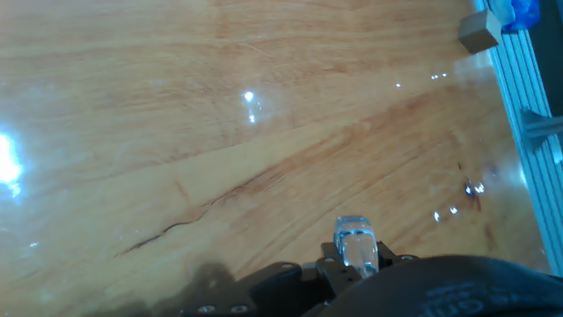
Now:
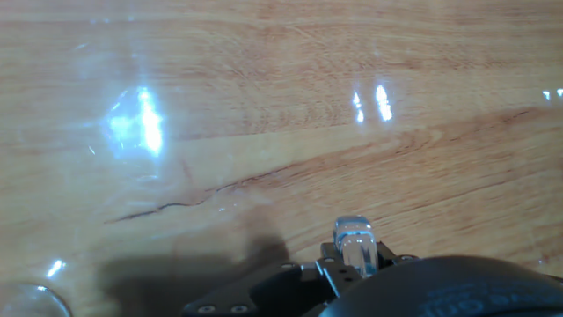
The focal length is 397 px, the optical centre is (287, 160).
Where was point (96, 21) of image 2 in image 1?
[67, 53]
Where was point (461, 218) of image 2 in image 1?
[395, 191]
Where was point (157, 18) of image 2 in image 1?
[126, 44]
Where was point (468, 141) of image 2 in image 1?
[389, 127]
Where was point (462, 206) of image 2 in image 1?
[394, 181]
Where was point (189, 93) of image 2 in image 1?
[170, 115]
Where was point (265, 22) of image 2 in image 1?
[223, 41]
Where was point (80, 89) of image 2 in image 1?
[64, 124]
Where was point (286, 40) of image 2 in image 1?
[243, 57]
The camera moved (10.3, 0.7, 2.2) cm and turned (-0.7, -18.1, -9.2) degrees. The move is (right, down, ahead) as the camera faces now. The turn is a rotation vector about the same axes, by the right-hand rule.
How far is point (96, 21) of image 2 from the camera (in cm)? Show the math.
In image 1: (67, 53)
Lens distortion: small
Without the rotation = (67, 53) rotated by (0.7, 18.1, 9.2) degrees = (227, 38)
Shift in x = 227 - 96 = 131 px
Pixels from centre = 227 - 287 = -60 px
Depth = (focal length * move right - pixels from centre * move ahead) / shift = (397 * 10.3 - (-60) * 2.2) / 131 = (4089.1 - (-132)) / 131 = 4221.1 / 131 = 32.2 cm
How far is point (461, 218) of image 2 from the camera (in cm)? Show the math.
In image 1: (395, 191)
Lens distortion: small
Without the rotation = (395, 191) rotated by (0.7, 18.1, 9.2) degrees = (540, 221)
Shift in x = 540 - 461 = 79 px
Pixels from centre = 540 - 287 = 253 px
Depth = (focal length * move right - pixels from centre * move ahead) / shift = (397 * 10.3 - 253 * 2.2) / 79 = (4089.1 - 556.6) / 79 = 3532.5 / 79 = 44.7 cm
